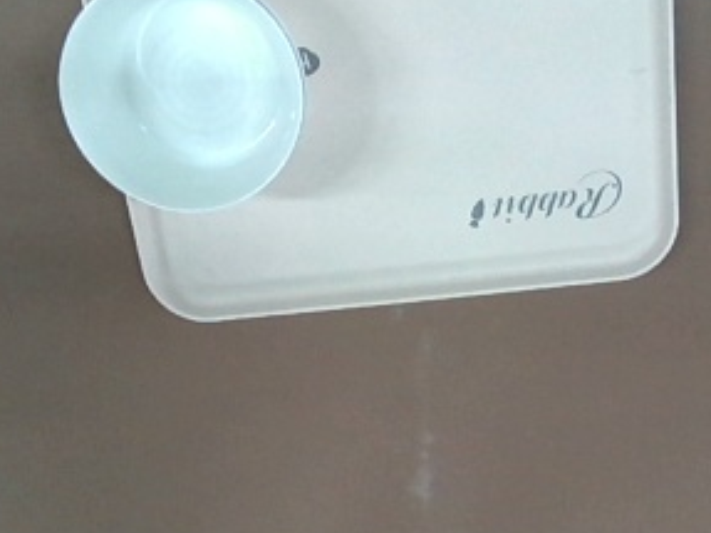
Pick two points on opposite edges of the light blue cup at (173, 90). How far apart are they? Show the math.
Real size: about 11.8 cm
Edges: (60, 90), (303, 90)
Size in pixels = 303 - 60 = 243 px
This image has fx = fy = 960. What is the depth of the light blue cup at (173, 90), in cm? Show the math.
Distance from the camera = focal length * real size / size in pixels = 960 * 11.8 / 243 = 46.6 cm
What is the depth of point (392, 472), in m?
0.610
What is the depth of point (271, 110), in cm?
50.5
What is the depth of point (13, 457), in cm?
61.1
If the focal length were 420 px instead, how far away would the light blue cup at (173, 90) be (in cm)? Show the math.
Distance from the camera = focal length * real size / size in pixels = 420 * 11.8 / 243 = 20.4 cm
